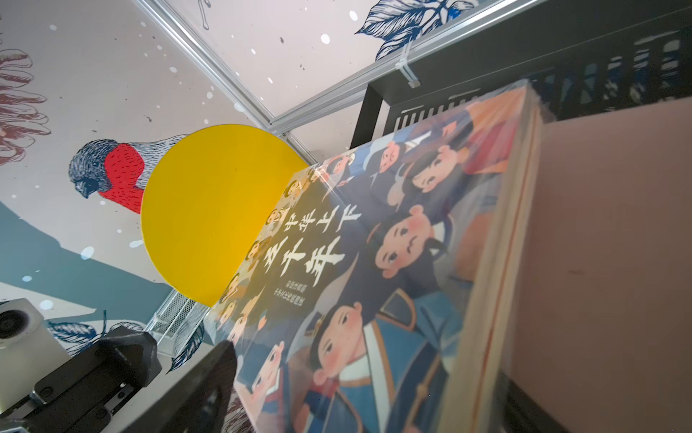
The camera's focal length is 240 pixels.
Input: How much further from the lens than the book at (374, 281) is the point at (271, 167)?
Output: about 196 mm
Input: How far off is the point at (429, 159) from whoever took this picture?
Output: about 124 mm
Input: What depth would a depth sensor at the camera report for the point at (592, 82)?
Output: about 210 mm
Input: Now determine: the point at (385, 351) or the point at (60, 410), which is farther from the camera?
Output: the point at (60, 410)
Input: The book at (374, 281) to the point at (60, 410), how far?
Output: about 315 mm
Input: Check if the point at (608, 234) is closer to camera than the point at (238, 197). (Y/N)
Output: Y
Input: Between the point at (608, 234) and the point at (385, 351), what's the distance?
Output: about 103 mm
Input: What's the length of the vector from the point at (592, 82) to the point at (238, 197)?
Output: about 354 mm
